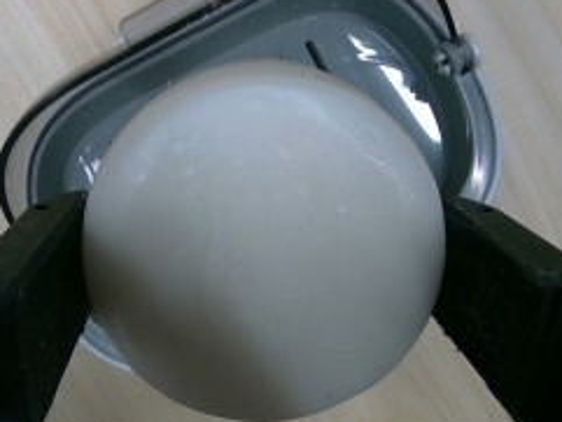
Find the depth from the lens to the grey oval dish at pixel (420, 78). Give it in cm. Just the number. 16.6
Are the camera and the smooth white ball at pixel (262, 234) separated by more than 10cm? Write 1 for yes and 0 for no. 0
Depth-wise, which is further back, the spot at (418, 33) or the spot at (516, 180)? spot at (516, 180)
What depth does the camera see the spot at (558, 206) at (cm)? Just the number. 20.0
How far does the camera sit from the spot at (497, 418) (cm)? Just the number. 21.9
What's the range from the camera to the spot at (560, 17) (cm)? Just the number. 18.4
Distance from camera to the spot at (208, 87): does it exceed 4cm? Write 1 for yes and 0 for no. 1
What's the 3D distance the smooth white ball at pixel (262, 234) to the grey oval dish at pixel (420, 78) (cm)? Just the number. 11.2
